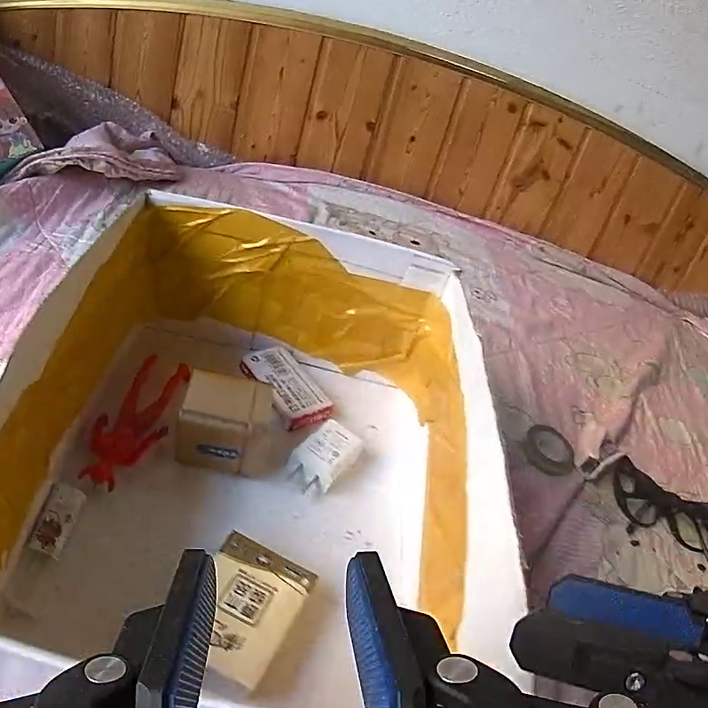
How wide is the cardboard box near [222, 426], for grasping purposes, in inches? 2.1
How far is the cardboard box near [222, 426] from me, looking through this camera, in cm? 31.7
